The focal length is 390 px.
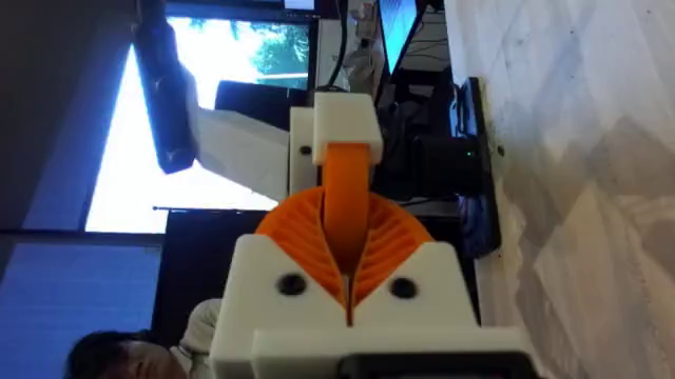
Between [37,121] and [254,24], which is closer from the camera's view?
[37,121]

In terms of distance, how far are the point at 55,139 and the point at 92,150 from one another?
0.23 metres

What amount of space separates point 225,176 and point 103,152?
8.005 feet

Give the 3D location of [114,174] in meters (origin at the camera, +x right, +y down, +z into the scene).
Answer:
(-1.367, -0.055, 2.315)

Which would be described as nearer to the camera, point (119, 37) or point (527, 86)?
point (527, 86)

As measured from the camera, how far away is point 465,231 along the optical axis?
0.43m

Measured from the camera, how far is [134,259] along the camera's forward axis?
2.11 m

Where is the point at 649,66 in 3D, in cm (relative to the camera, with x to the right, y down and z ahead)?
(16.5, -6.3, 20.7)

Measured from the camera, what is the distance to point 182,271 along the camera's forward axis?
1.79 metres

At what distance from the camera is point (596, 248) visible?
24.0 centimetres

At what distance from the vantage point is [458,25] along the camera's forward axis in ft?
1.68

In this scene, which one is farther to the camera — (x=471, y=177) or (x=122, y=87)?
(x=122, y=87)

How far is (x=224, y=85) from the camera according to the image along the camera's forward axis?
0.33m

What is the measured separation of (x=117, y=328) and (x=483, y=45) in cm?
221.4

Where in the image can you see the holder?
(340, 126)

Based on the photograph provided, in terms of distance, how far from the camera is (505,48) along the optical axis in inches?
14.80

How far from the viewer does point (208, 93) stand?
8.712 feet

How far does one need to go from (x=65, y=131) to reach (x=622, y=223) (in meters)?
2.84
